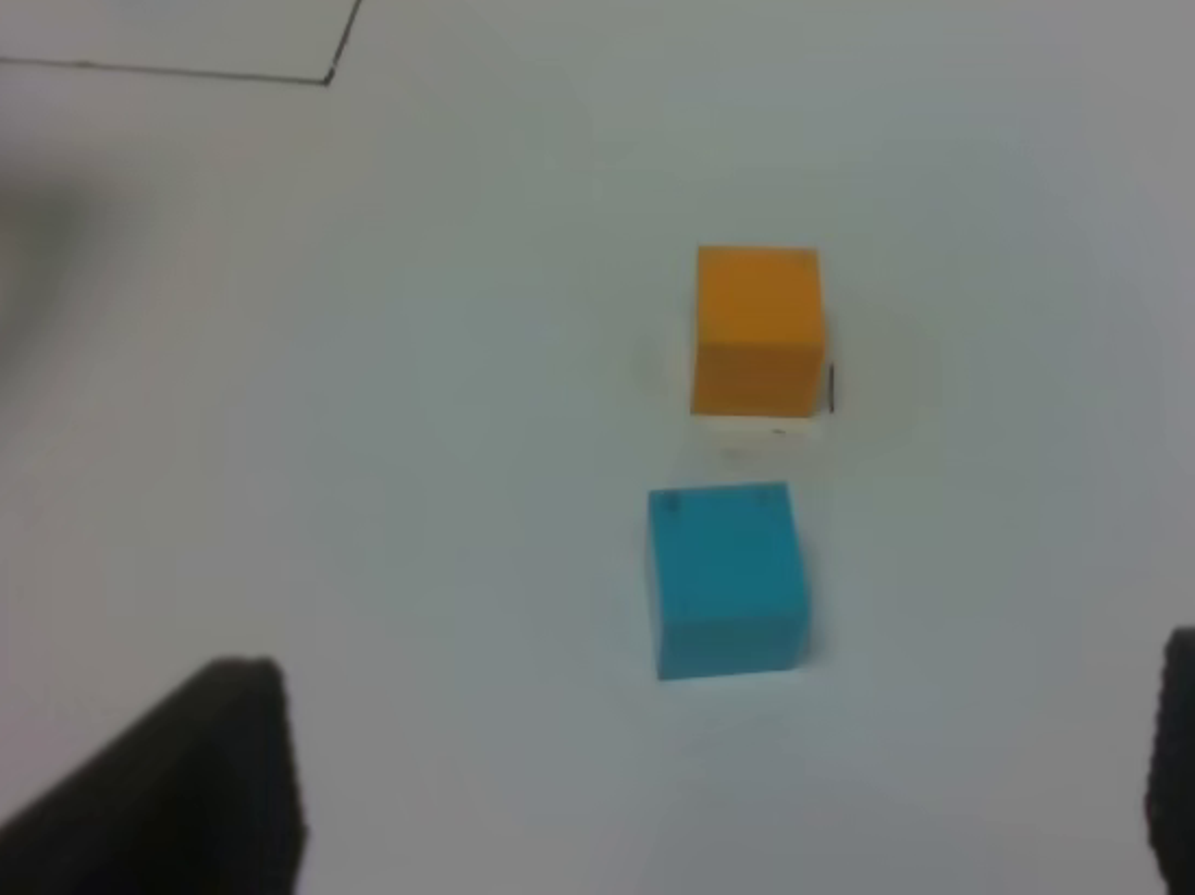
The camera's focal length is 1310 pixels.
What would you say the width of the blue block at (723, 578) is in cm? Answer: 4.2
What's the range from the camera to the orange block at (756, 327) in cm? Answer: 40.9
